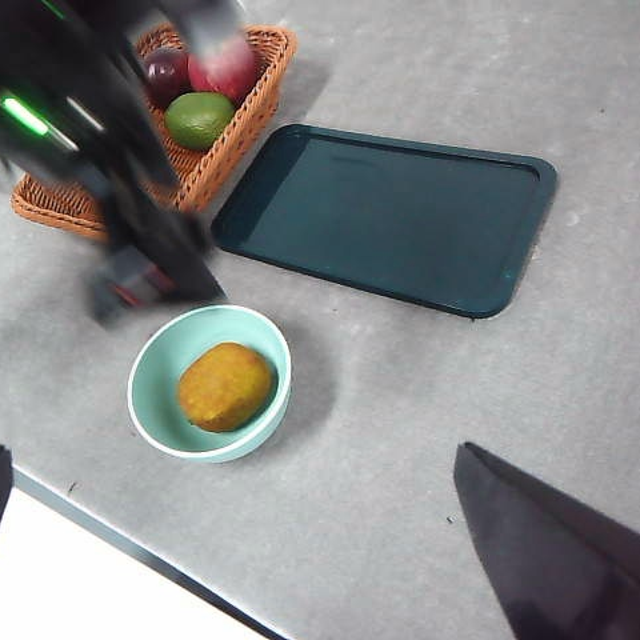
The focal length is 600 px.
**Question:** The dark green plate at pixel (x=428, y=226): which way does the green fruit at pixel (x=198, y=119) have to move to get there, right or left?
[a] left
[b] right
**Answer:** [b]

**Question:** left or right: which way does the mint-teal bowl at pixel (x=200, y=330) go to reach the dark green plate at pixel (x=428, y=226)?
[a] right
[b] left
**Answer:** [a]

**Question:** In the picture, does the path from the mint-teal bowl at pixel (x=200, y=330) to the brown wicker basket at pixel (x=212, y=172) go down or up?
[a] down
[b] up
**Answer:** [b]

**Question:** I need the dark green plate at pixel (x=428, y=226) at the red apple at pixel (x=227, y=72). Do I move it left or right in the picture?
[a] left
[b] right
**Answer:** [a]

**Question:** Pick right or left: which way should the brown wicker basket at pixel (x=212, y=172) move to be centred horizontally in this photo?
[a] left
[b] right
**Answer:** [b]

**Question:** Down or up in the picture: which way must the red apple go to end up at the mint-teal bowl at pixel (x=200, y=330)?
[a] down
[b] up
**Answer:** [a]

